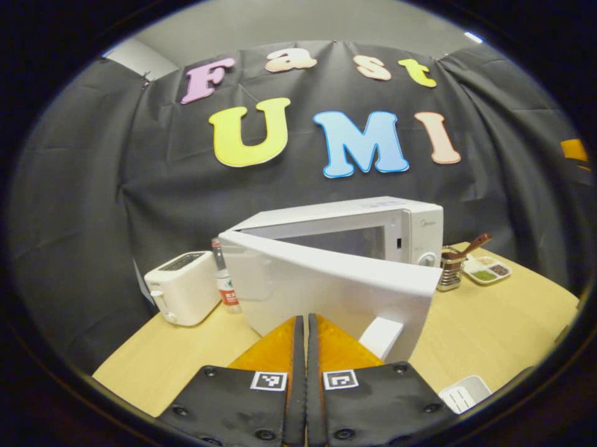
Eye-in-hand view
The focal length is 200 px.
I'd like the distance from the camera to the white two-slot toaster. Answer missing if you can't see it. 0.413 m
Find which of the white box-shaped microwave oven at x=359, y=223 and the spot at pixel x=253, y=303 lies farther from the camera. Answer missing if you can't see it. the white box-shaped microwave oven at x=359, y=223
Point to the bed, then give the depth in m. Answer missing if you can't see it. missing
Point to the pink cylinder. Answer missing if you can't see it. missing
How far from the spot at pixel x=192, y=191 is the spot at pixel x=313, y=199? 0.495 m
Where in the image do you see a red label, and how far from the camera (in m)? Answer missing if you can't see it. x=229, y=295, 0.490 m
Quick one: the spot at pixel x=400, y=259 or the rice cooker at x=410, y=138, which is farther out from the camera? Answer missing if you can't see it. missing
